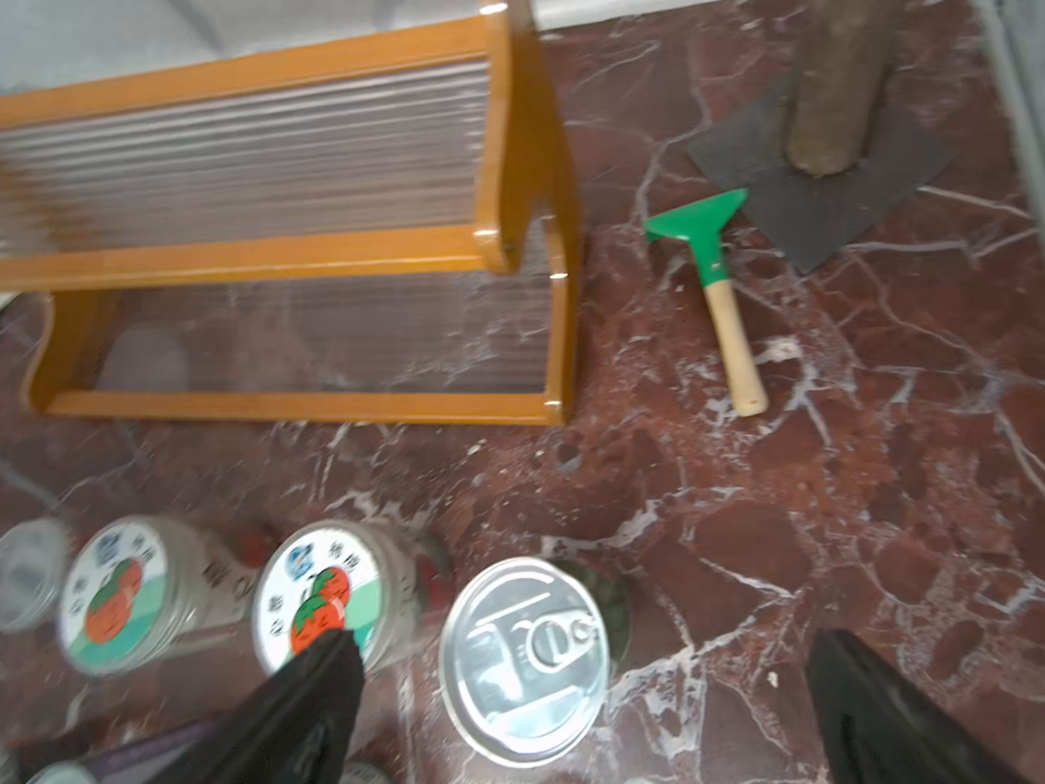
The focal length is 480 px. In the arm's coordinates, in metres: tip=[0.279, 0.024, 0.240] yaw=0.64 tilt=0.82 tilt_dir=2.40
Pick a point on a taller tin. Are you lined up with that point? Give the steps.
Taller tin: at (524, 658)
Spot straight below the gripper: (655, 583)
Gap right in the image: about -0.052 m
Gap up in the image: about -0.024 m
Image right, in the arm's axes = (cos(yaw), sin(yaw)) = (cos(0.64), sin(0.64)) = (0.802, 0.597)
Image up, in the arm's axes = (-sin(yaw), cos(yaw)) = (-0.597, 0.802)
Move = gap right * image right + gap up * image up = -0.052 * (0.802, 0.597) + (-0.024) * (-0.597, 0.802) = (-0.027, -0.050) m
Goal = tip + move = (0.279, 0.024) + (-0.027, -0.050) = (0.252, -0.026) m
Length of the move = sqrt((-0.027)^2 + (-0.050)^2) = 0.057 m
Lined up (within 0.02 m)? 0.057 >= 0.02, so no
